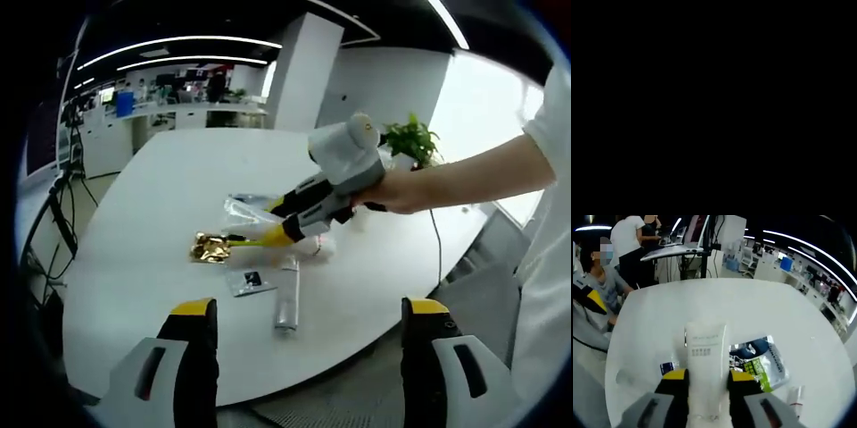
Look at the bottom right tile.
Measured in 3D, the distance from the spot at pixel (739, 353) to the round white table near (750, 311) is 15.7 cm.
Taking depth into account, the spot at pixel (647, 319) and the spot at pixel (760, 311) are 32.2 cm apart.
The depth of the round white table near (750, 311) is 29.6 cm.
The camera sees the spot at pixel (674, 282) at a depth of 38.2 cm.
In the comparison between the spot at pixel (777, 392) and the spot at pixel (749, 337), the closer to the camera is the spot at pixel (777, 392).
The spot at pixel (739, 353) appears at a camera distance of 18.4 cm.
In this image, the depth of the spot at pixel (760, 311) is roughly 30.2 cm.
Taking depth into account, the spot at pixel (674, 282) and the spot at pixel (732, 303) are 25.2 cm apart.
